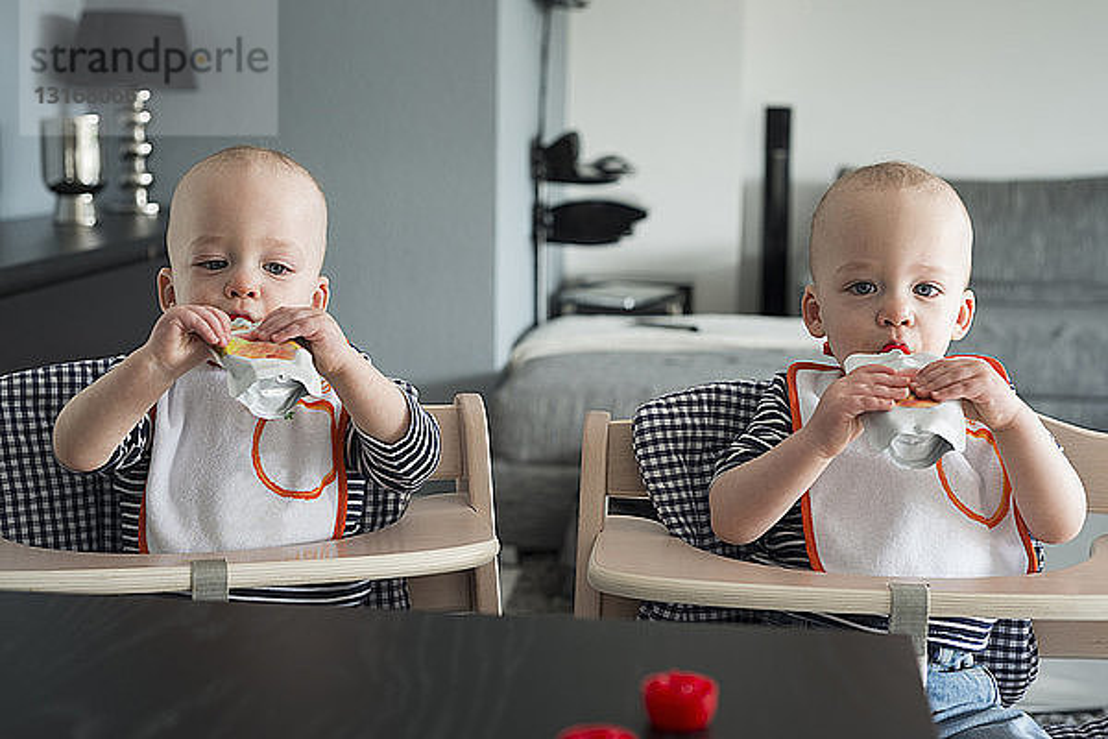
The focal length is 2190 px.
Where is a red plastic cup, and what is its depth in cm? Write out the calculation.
Position in the image: (680, 701)
Edges: (643, 697), (717, 702)
Span in the image = √((717 − 643)² + (702 − 697)²) = 74 px
Real span ≈ 4.3 cm
Depth = focal length × real span ÷ span in the image = 2190 × 4.3 ÷ 74 = 127.3 cm
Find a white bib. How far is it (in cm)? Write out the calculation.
Position in the image: (909, 505)
Edges: (793, 425), (1035, 560)
Span in the image = √((1035 − 793)² + (560 − 425)²) = 277 px
Real span ≈ 24.1 cm
Depth = focal length × real span ÷ span in the image = 2190 × 24.1 ÷ 277 = 190.5 cm
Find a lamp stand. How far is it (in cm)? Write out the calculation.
Position in the image: (137, 157)
Edges: (135, 89), (137, 215)
Span in the image = √((137 − 135)² + (215 − 89)²) = 126 px
Real span ≈ 20.8 cm
Depth = focal length × real span ÷ span in the image = 2190 × 20.8 ÷ 126 = 361.5 cm
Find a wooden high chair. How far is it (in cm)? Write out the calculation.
Position in the image: (745, 584)
Edges: (578, 540), (1107, 588)
Span in the image = √((1107 − 578)² + (588 − 540)²) = 531 px
Real span ≈ 42.0 cm
Depth = focal length × real span ÷ span in the image = 2190 × 42.0 ÷ 531 = 173.2 cm
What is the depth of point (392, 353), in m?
3.810
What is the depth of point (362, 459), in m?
1.957
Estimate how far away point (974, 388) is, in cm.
173.0
